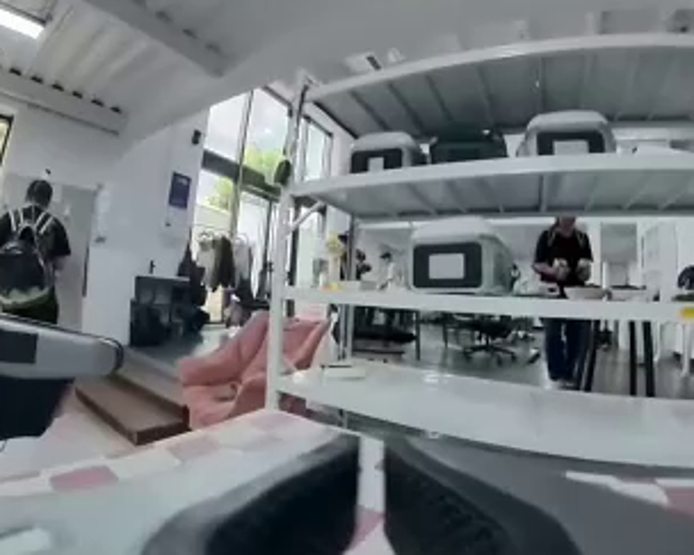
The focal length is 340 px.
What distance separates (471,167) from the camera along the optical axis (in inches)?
41.01

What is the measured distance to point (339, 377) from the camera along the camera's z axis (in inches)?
57.73

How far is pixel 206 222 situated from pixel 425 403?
15.871 ft

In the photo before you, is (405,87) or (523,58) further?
(405,87)

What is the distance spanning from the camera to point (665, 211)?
1177mm

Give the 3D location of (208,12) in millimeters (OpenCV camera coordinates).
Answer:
(-1065, -1983, 2127)

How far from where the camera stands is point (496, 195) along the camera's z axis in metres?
1.312

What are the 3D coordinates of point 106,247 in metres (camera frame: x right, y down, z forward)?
(-2.751, -0.322, 3.520)

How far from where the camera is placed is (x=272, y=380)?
1.387m

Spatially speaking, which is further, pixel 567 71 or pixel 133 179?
pixel 133 179

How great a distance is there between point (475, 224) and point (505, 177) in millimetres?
217

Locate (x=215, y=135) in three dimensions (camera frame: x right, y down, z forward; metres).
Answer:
(-2.136, -2.270, 5.171)

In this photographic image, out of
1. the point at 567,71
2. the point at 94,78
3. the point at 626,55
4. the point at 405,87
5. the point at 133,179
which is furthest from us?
the point at 133,179

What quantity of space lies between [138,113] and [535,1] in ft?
13.540

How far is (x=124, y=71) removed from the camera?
2828mm

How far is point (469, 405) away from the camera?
3.873 ft

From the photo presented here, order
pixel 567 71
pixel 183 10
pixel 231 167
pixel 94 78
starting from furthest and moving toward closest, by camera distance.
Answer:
pixel 231 167
pixel 94 78
pixel 183 10
pixel 567 71

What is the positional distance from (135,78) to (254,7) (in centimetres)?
173.7

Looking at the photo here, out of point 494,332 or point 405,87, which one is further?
point 494,332

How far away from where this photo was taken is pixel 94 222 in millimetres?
3464

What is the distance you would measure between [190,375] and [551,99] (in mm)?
2329

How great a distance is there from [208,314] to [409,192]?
4.551 metres

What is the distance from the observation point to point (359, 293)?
3.955ft
